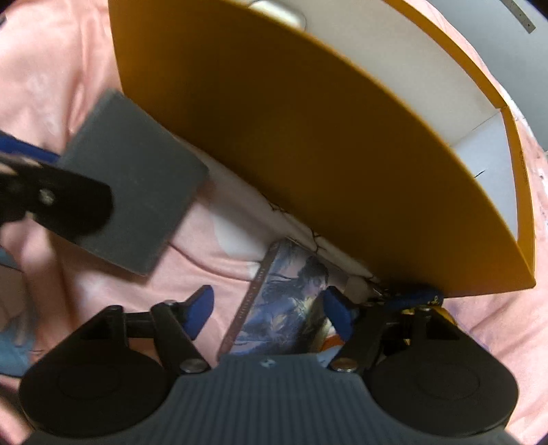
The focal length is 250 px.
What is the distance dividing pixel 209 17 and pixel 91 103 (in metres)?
0.118

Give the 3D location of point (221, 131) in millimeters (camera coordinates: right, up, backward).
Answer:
(-29, 56, -137)

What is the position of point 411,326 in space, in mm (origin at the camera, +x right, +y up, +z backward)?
(47, -32, -72)

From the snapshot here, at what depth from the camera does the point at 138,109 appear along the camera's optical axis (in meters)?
0.091

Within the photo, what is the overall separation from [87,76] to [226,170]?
133 mm

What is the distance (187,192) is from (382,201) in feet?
0.317

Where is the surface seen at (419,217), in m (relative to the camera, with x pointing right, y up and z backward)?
(0.073, 0.006, -0.111)

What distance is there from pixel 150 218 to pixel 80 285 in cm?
6.5

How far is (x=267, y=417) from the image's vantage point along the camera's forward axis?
3.8cm

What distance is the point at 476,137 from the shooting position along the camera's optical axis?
8.55 inches

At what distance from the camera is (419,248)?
129 mm

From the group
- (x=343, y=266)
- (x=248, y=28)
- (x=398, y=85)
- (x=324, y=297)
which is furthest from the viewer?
(x=398, y=85)

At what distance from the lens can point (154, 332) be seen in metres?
0.073

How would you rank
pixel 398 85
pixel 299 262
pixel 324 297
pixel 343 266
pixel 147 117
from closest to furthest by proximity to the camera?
pixel 147 117, pixel 324 297, pixel 299 262, pixel 343 266, pixel 398 85

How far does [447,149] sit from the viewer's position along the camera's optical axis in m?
0.074

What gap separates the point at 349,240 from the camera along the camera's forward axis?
16.3cm

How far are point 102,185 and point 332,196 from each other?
0.113 meters

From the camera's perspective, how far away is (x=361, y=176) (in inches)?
4.38

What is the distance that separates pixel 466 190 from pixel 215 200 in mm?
140

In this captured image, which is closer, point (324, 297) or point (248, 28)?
point (248, 28)

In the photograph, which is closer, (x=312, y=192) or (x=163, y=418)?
(x=163, y=418)

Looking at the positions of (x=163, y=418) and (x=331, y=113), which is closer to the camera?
(x=163, y=418)

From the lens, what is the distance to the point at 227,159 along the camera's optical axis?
0.514 feet
